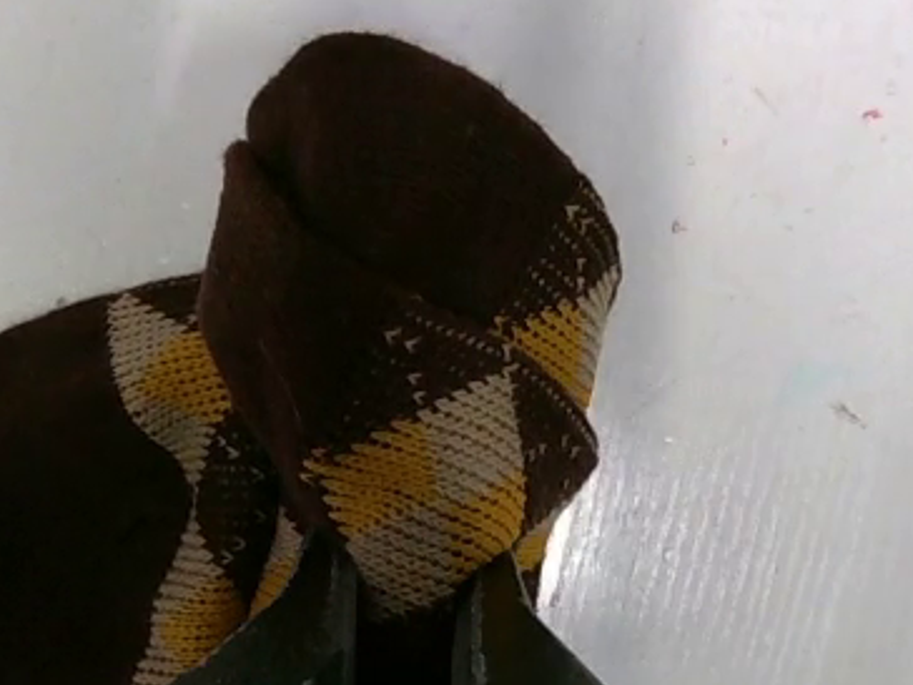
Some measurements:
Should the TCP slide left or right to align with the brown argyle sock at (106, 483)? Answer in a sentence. Aligning the TCP with the brown argyle sock at (106, 483) requires a shift to the left.
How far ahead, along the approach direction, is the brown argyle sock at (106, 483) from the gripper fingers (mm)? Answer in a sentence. Looking down the gripper's axis, the fingertips are behind the brown argyle sock at (106, 483) by 9 millimetres.
